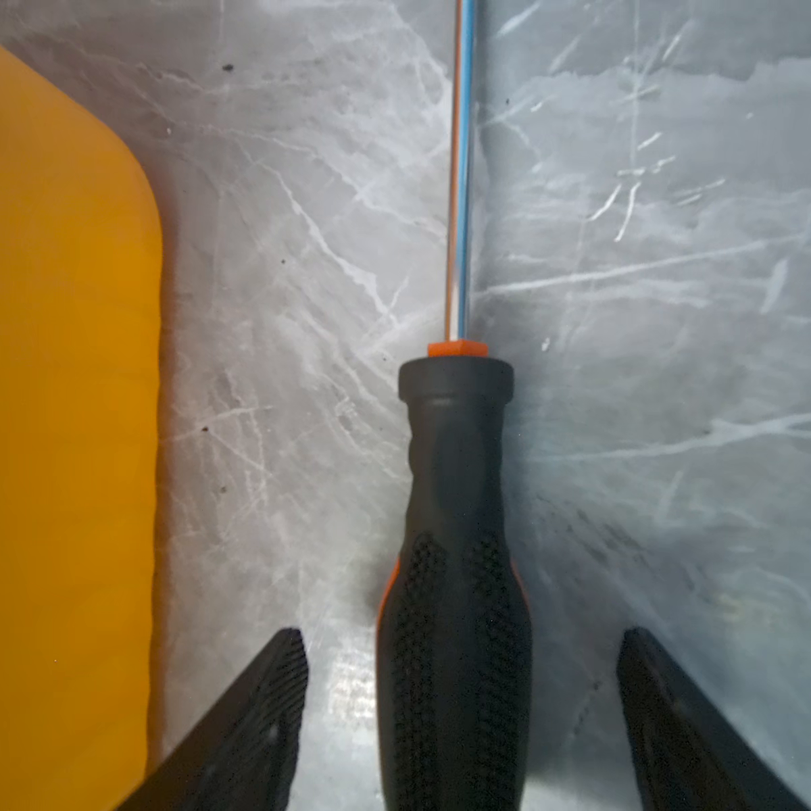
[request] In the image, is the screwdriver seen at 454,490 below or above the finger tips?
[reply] Above
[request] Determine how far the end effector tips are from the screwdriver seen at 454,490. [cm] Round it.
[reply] Around 3 cm
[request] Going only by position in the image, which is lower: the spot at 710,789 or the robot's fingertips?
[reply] The spot at 710,789
